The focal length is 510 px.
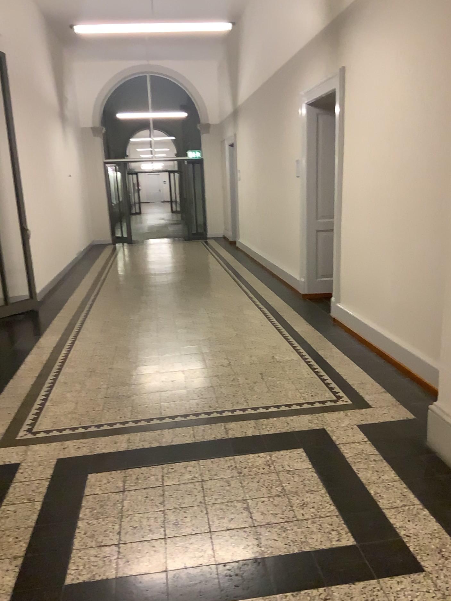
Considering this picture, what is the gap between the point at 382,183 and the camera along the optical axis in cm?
410

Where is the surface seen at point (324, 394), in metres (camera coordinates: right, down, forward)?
(0.70, 0.67, 3.62)

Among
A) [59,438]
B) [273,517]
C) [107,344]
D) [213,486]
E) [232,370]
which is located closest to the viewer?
[273,517]

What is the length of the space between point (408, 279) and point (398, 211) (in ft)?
1.68

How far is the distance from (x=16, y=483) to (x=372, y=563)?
5.93 ft

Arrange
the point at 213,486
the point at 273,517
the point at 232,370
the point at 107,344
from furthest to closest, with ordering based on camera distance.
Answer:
the point at 107,344 > the point at 232,370 > the point at 213,486 > the point at 273,517

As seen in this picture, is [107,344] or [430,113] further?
[107,344]

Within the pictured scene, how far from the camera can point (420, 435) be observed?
301cm

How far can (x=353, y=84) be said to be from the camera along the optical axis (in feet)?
14.9

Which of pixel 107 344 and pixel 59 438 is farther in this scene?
pixel 107 344

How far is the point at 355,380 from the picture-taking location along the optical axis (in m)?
3.83

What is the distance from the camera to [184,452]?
2949mm

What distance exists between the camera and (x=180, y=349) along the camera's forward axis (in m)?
4.62

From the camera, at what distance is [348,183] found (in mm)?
4695

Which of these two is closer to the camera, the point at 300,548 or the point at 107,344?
the point at 300,548

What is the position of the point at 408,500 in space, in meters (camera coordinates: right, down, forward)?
(0.86, 0.94, 2.42)

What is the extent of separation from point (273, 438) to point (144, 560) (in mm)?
1167

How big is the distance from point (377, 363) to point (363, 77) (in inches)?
95.3

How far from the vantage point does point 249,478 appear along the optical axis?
266 cm

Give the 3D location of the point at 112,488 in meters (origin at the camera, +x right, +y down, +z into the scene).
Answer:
(-0.57, 0.96, 2.62)

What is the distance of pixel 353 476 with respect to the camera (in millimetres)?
2635

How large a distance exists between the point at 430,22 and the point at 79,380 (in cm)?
354

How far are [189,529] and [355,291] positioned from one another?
2998 mm
